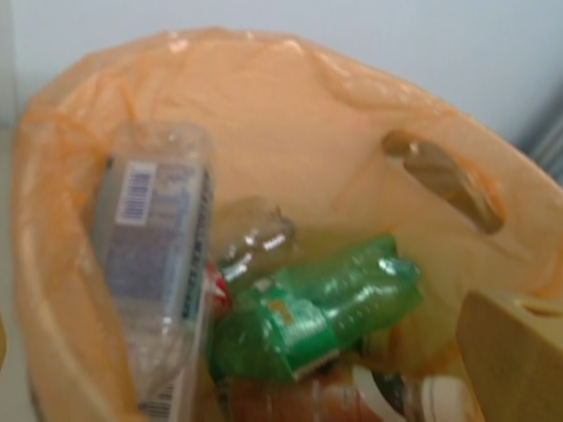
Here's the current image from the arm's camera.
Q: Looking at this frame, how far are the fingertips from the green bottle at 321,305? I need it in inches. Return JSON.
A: {"estimate_in": 7.8}
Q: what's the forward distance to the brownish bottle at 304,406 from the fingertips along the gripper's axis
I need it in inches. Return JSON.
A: {"estimate_in": 4.2}
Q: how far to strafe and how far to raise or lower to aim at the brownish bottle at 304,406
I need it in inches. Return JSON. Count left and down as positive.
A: {"left_in": -1.8, "down_in": 7.3}
